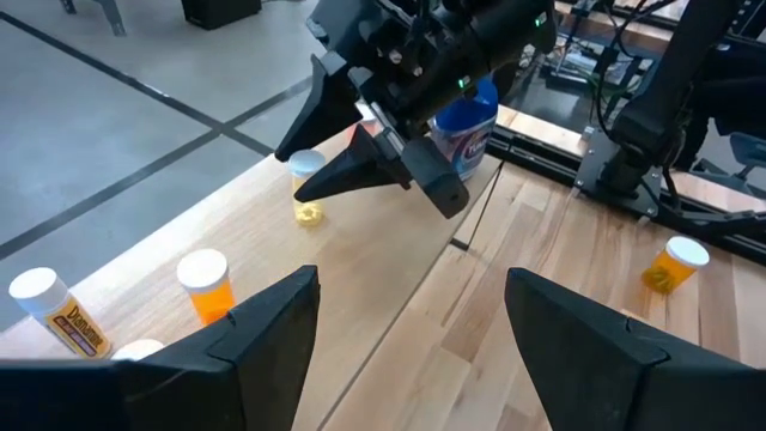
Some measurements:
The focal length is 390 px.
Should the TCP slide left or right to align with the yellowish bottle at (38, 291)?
left
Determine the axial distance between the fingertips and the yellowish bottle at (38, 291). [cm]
6.6
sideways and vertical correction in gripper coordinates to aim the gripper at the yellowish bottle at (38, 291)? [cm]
17.9 to the left; 4.2 down
